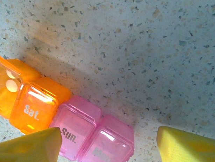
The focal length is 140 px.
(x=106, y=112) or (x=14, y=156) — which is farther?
(x=106, y=112)

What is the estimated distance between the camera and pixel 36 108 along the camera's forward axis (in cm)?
9.4

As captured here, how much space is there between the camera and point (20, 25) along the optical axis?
106 mm

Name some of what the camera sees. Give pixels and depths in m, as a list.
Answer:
- orange lid [34,109]: 0.095 m
- pink lid [75,127]: 0.092 m

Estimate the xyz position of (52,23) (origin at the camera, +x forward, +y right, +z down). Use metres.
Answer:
(0.101, -0.041, -0.042)

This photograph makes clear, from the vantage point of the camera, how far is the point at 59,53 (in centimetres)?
10.5

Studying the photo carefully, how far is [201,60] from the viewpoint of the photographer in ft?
0.293

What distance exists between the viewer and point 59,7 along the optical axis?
98 millimetres

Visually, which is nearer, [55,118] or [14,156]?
[14,156]

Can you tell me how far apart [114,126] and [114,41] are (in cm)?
6.0

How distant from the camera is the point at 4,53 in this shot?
11.4 cm

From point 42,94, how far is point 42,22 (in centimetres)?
5.5

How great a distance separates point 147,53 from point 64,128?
76 mm

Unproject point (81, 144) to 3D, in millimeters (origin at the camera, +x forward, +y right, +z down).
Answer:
(93, -18, 43)

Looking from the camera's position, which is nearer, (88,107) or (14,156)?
(14,156)

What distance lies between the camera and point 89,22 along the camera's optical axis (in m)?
0.097

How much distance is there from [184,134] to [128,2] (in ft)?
0.286

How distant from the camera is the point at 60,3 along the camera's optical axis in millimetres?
97
